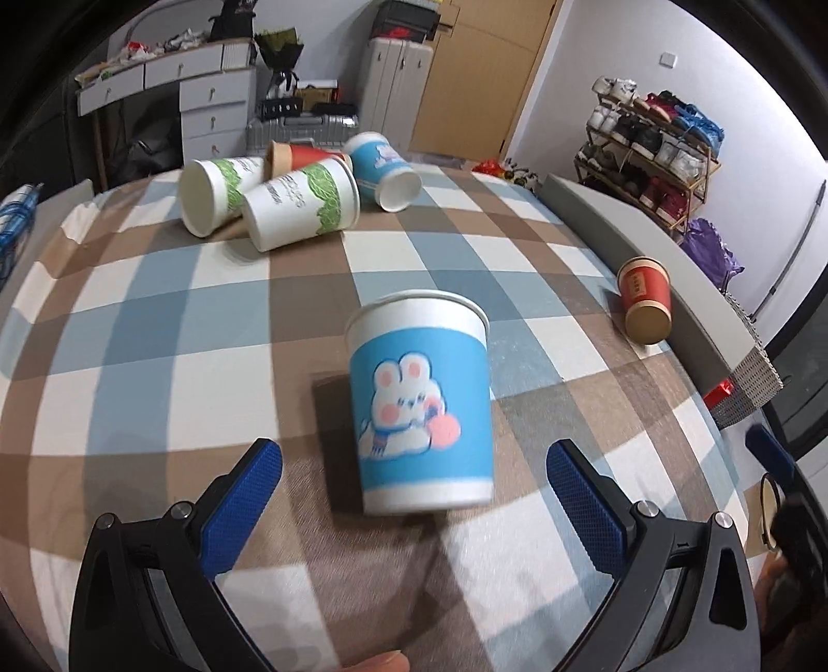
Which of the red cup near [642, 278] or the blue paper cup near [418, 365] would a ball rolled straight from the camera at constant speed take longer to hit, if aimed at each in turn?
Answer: The red cup
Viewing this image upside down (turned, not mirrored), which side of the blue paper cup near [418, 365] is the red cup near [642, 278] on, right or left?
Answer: Left
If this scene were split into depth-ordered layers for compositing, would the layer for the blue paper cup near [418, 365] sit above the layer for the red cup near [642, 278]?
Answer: Yes
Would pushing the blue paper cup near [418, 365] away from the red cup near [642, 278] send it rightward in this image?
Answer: No
